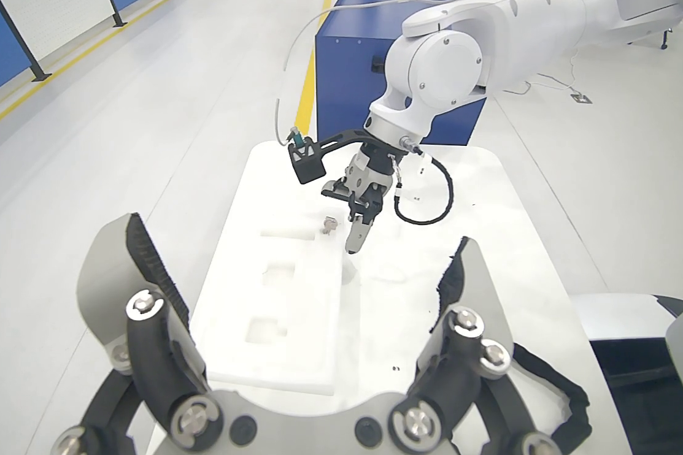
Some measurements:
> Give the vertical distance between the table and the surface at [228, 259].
1.2in.
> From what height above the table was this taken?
17.0in.
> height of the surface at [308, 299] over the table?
1.2in.
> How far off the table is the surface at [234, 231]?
1.1in.
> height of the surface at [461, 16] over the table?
13.7in.
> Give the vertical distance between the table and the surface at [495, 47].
12.8in.
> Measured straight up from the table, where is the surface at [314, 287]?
1.2in.
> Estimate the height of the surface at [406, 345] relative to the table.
0.0in.
